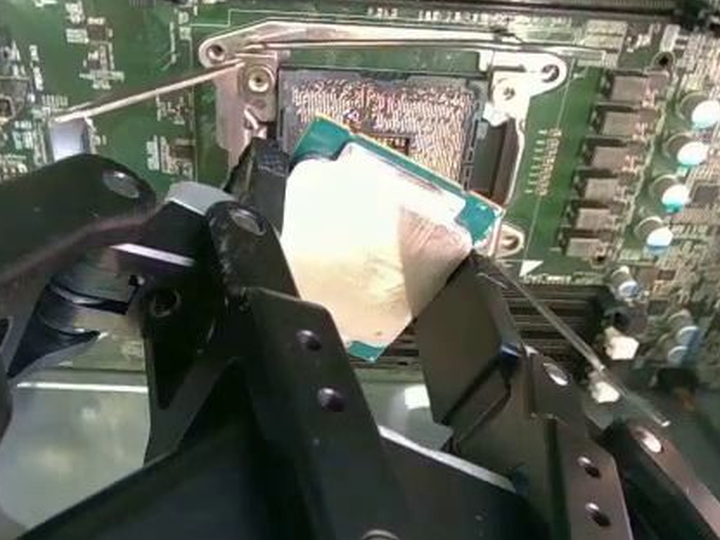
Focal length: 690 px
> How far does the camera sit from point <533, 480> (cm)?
Estimated at 9.3cm.
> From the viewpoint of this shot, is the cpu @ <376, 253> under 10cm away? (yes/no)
no
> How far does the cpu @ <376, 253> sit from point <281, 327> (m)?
Roughly 0.063m in a straight line.
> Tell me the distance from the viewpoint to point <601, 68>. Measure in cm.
Estimated at 19.8cm.
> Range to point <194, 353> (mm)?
Looks like 103mm.
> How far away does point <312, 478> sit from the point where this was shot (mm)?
66mm from the camera.
